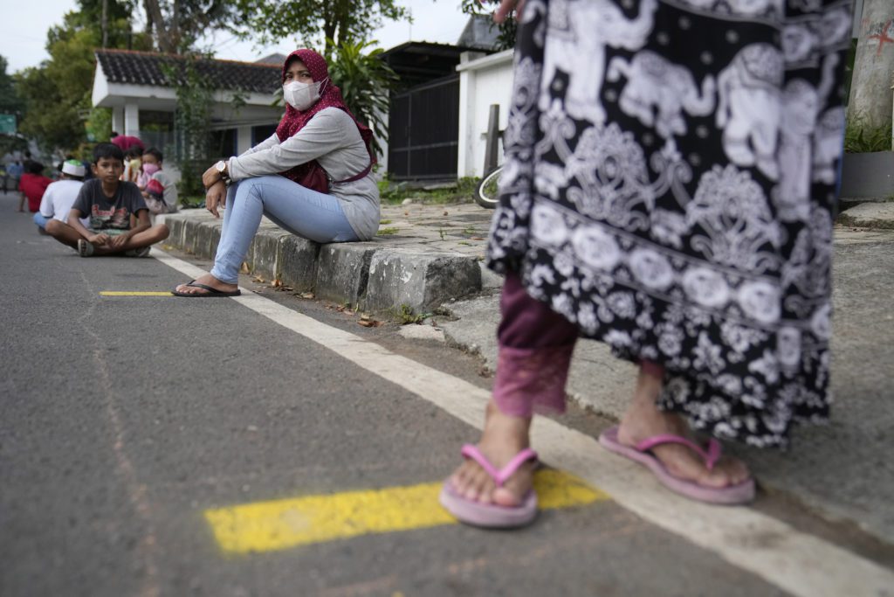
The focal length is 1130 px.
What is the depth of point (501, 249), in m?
1.705
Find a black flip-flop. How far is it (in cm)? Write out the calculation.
Location: (206, 295)
Edge pixels: (171, 291), (241, 293)
Apparent size = sqrt((241 - 171)^2 + (293 - 291)^2) = 70 px
Physical size: about 20.6 cm
Depth = focal length * physical size / apparent size = 1130 * 20.6 / 70 = 332.5 cm
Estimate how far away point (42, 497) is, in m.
1.691
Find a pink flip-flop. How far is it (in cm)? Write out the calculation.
Location: (674, 482)
Edge pixels: (601, 435), (753, 497)
Apparent size = sqrt((753 - 601)^2 + (497 - 435)^2) = 164 px
Physical size: about 25.7 cm
Depth = focal length * physical size / apparent size = 1130 * 25.7 / 164 = 177.1 cm
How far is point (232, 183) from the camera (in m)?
3.304
